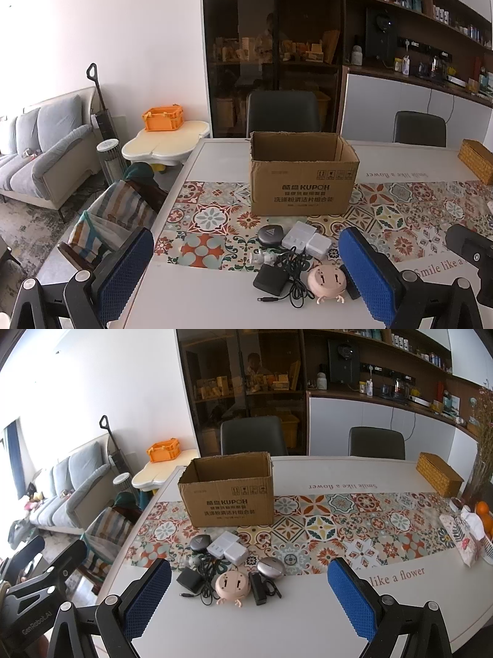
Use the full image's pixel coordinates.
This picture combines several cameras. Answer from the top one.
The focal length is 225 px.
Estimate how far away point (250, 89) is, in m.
1.452
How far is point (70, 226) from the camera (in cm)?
137.0
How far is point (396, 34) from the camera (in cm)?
119.5
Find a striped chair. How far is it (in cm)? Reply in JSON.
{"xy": [117, 219], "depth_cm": 49.5}
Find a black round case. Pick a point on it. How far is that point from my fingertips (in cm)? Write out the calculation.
Where the fingertips would meet: pixel (245, 223), depth ≈ 13.1 cm
Black round case: pixel (271, 235), depth ≈ 43.8 cm
Forward = object depth - fingertip depth = 43.8 - 13.1 = 30.7 cm
Right of the fingertips ≈ 5.0 cm
Down from the fingertips ≈ 10.8 cm
Straight-line distance = sqrt(forward^2 + right^2 + down^2) = sqrt(30.7^2 + 5.0^2 + 10.8^2) = 32.9 cm
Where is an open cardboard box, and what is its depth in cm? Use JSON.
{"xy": [303, 172], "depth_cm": 44.6}
